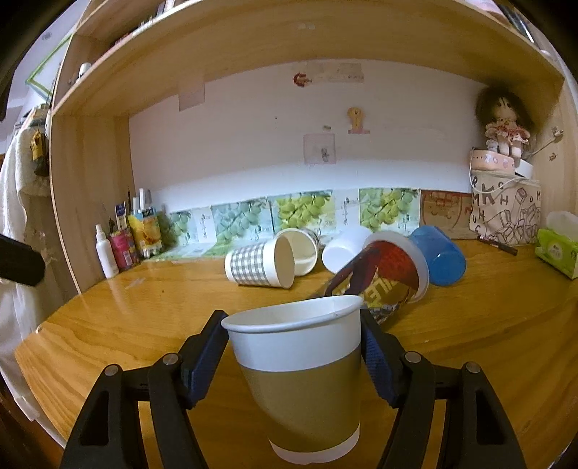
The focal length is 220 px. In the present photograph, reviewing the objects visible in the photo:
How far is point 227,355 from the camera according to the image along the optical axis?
193 millimetres

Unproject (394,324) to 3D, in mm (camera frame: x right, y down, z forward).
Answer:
(106, 73, 207)

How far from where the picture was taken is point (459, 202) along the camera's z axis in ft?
1.464

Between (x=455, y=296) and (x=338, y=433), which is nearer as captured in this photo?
(x=338, y=433)

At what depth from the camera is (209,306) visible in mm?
279

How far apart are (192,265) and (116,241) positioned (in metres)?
0.238

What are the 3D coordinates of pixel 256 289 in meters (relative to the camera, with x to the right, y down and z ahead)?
(-0.052, 0.049, 0.313)

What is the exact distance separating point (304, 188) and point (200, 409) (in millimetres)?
464

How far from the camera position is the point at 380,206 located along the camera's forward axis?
0.485 metres

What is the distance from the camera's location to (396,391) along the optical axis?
0.198 feet

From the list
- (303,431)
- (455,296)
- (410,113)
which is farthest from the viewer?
(410,113)

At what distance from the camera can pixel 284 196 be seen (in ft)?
1.661

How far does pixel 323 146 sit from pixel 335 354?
47.3 centimetres

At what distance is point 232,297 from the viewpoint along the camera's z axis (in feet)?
0.985

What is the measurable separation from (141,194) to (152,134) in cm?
18.4

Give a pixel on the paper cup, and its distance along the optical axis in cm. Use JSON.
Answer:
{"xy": [296, 379], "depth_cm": 7.6}

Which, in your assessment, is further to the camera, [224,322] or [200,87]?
[200,87]

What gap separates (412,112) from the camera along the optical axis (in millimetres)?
388

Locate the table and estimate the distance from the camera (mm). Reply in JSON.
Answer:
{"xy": [108, 325], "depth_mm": 237}
